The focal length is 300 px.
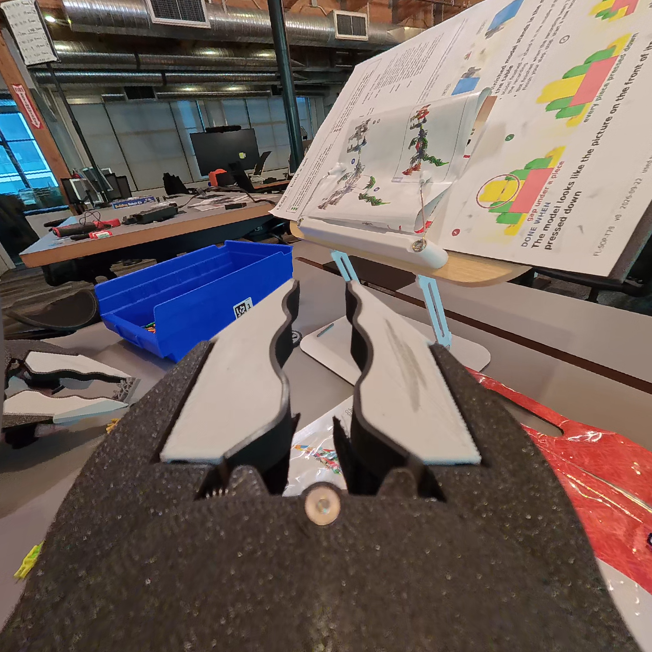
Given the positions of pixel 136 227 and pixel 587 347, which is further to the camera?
pixel 136 227

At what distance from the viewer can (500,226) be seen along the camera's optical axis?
0.701 feet

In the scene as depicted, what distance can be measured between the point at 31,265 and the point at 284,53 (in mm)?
1008

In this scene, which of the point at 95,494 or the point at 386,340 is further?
the point at 386,340

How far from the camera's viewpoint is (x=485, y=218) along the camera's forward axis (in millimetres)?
223

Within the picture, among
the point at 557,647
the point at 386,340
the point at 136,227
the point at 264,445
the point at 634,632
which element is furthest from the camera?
the point at 136,227

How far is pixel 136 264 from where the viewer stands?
124.52 inches

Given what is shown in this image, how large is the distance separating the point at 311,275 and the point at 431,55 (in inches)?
17.73

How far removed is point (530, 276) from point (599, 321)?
1.371 meters

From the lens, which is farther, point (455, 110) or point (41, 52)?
point (41, 52)

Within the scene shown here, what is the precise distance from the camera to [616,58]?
0.196m

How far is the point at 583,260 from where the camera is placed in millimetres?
171

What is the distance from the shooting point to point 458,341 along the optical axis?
1.332ft

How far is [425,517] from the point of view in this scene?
51mm

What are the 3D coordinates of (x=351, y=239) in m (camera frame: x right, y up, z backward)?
(0.026, 0.088, -0.297)

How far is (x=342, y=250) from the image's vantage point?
342mm

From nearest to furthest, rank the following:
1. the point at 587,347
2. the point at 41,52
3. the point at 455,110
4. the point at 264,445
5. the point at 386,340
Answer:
the point at 264,445 → the point at 386,340 → the point at 455,110 → the point at 587,347 → the point at 41,52

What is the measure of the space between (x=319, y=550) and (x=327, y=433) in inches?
10.31

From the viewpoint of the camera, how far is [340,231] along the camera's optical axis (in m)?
0.307

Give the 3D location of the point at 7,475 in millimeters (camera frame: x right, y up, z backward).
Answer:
(-329, -153, -313)

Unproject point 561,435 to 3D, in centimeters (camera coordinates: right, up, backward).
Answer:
(21.3, -9.8, -27.3)

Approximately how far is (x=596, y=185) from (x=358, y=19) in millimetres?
6381

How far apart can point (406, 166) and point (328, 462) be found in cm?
30.0
